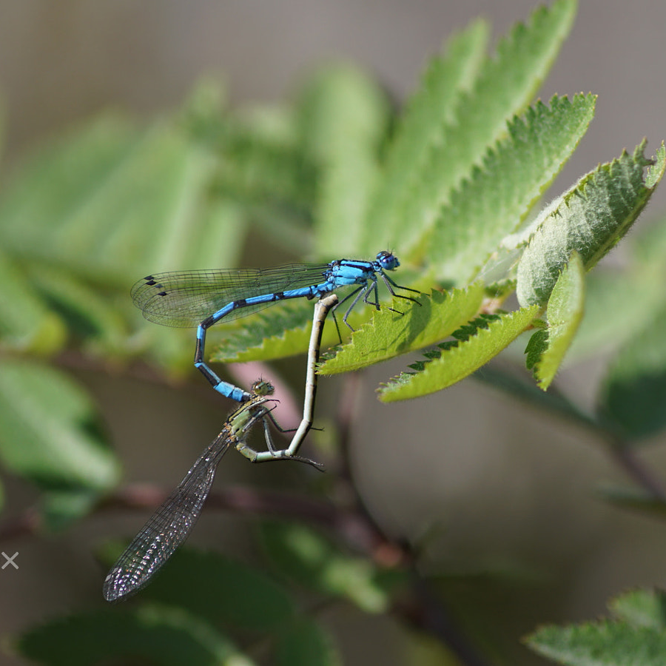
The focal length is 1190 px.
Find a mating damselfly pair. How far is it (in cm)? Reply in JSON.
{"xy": [257, 405], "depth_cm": 13.4}
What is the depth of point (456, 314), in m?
0.10
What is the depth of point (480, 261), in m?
0.10
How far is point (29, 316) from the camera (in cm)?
13.6
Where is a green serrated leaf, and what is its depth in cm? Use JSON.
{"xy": [129, 638], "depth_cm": 12.8}
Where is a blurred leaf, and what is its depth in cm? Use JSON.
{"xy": [427, 118], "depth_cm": 12.0}
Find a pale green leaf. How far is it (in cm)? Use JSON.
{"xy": [343, 152], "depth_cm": 13.7}
